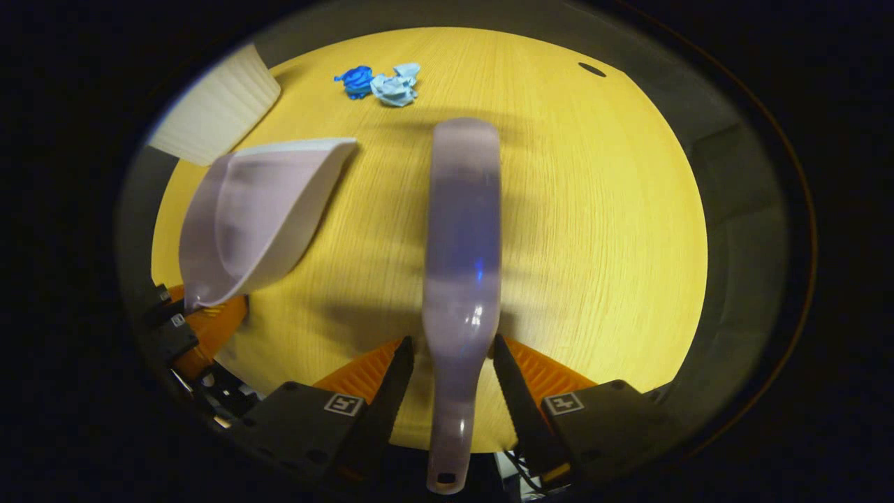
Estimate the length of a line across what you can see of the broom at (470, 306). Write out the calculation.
Actual span ~ 3.9 cm
Endpoints: (423, 304), (499, 308)
Apparent span = sqrt((499 - 423)**2 + (308 - 304)**2) = 76 px
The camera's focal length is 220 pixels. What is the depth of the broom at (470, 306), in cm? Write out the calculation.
Depth = focal length * actual span / apparent span = 220 * 3.9 / 76 = 11.3 cm
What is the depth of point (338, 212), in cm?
15.1
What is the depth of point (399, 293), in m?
0.146
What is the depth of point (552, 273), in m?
0.141
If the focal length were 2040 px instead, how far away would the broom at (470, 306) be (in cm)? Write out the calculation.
Depth = focal length * actual span / apparent span = 2040 * 3.9 / 76 = 104.7 cm
